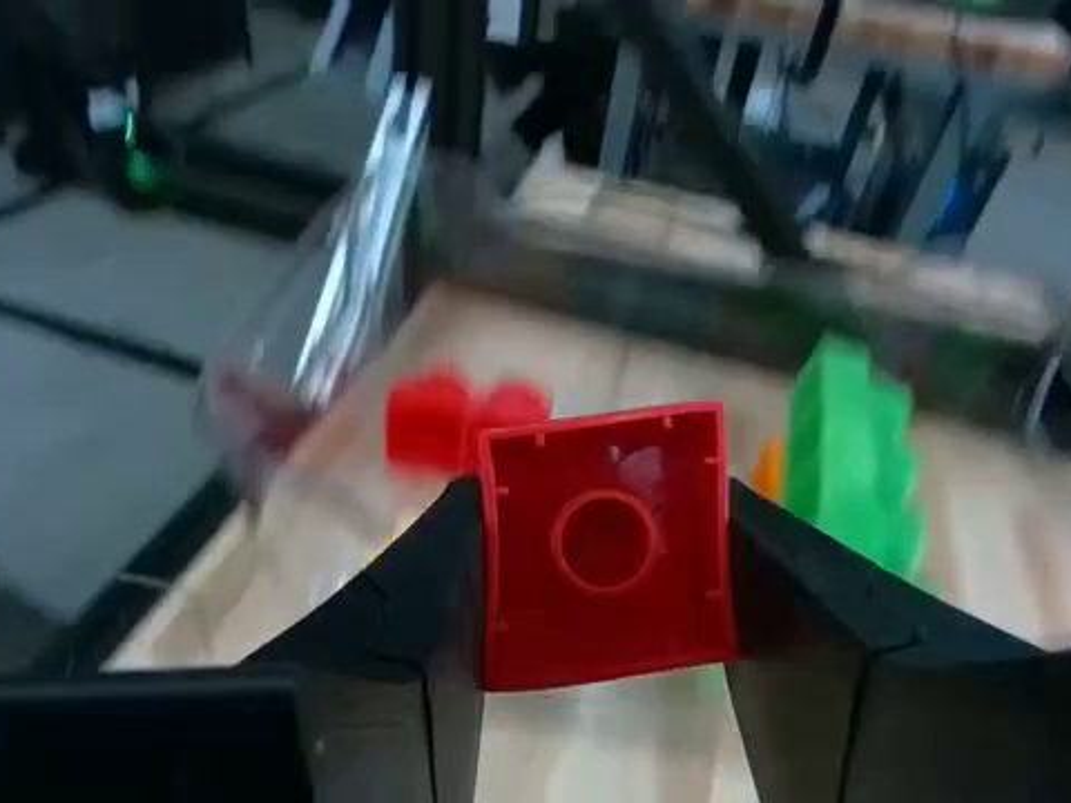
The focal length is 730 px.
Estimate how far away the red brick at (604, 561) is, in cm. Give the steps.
True span ≈ 3.3 cm
Edge pixels: (596, 415), (611, 678)
Span in pixels = √((611 - 596)² + (678 - 415)²) = 263 px
Distance = focal length · true span / span in pixels = 730 · 3.3 / 263 = 9.2 cm
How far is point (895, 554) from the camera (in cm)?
21.3
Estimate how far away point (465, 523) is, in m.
0.089
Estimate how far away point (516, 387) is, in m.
0.288
